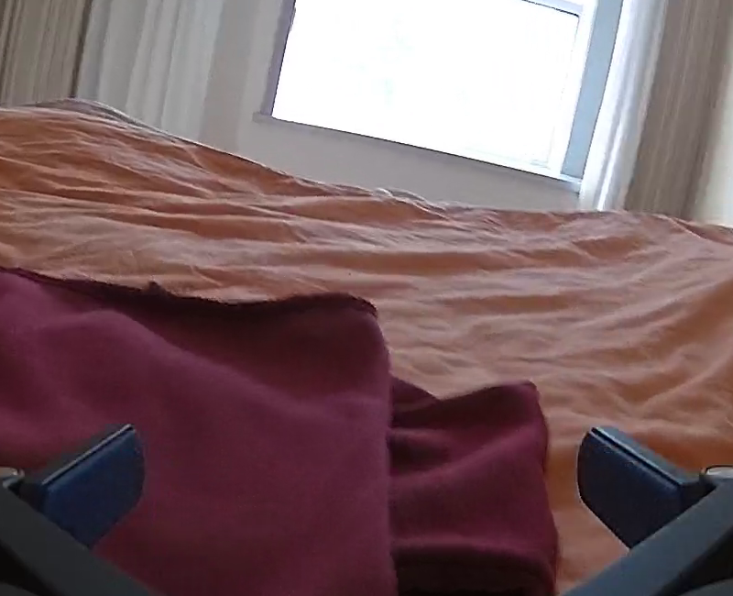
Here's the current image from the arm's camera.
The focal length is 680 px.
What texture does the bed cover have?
Wrinkled, soft fabric

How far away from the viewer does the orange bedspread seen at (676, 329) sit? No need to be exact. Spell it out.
twenty inches

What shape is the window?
The window is rectangular.

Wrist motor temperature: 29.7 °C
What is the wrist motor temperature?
The wrist motor temperature is 29.7 °C.

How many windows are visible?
Just one

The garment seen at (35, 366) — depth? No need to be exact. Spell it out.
ten inches

